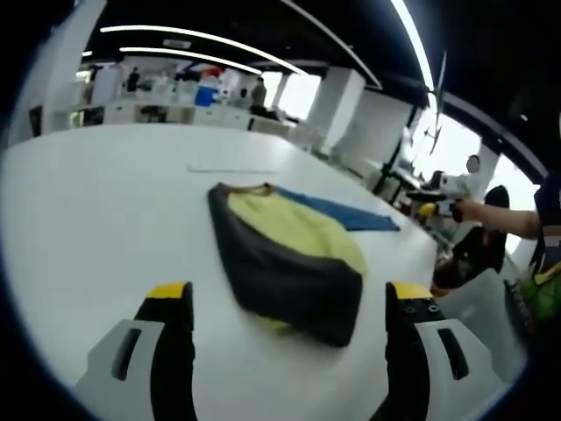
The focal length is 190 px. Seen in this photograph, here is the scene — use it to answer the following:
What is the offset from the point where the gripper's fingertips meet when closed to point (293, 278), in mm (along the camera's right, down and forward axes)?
(9, 34, 88)

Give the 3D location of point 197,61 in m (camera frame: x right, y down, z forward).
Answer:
(-2.865, -4.636, 4.056)

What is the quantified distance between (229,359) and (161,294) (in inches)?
4.53

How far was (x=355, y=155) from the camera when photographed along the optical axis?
4.676 meters

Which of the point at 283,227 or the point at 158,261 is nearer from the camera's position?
the point at 158,261

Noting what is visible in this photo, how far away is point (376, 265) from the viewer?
35.0 cm

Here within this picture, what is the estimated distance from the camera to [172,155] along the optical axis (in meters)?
0.469

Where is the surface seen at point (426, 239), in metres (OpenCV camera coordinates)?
(0.554, 0.128, 0.588)

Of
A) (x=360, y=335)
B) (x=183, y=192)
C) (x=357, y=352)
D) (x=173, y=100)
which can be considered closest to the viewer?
(x=357, y=352)

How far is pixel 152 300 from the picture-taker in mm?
70

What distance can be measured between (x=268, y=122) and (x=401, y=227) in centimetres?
287.9

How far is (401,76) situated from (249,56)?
4.675 metres

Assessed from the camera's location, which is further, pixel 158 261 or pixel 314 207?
pixel 314 207

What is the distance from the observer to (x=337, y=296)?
194mm

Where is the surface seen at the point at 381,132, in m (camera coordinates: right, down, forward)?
(2.436, -1.961, 4.124)

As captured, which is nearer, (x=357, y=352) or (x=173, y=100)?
(x=357, y=352)

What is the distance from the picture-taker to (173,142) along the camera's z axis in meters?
0.560

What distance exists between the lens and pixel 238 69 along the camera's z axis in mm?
4994

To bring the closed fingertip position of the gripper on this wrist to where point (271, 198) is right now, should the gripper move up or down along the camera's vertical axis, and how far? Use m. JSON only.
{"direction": "up", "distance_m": 0.071}

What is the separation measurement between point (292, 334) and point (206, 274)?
127 mm

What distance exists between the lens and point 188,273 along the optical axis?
200mm

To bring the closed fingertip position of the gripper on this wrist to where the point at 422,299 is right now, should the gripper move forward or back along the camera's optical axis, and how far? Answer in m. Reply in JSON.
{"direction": "back", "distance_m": 0.054}

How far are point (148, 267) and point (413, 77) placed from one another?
15.988 feet

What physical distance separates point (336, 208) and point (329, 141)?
13.955 feet

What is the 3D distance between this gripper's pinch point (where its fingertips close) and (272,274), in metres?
0.099

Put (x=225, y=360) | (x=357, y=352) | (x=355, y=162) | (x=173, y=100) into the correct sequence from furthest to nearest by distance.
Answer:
(x=355, y=162), (x=173, y=100), (x=357, y=352), (x=225, y=360)

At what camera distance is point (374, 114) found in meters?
4.177
